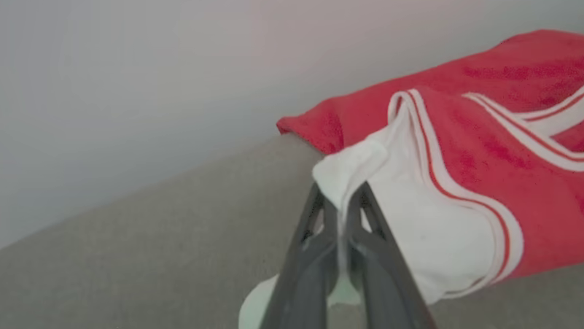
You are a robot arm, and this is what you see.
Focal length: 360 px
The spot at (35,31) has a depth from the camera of 32.3 centimetres.
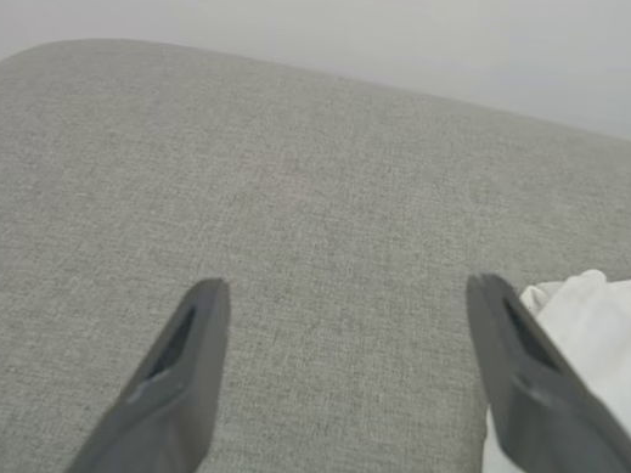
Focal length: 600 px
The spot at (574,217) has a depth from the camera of 30.7 centimetres.
